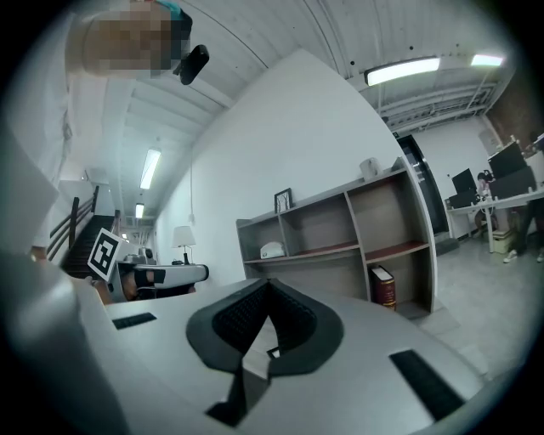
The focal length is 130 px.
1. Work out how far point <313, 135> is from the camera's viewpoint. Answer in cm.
Maybe 67 centimetres.
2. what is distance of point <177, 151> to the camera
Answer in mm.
1907 millimetres or so.
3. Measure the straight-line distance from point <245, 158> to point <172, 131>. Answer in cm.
I get 170 centimetres.
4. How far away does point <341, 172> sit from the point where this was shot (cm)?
Approximately 58 centimetres.
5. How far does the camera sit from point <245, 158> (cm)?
The depth is 98 centimetres.
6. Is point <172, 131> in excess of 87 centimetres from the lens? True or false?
true
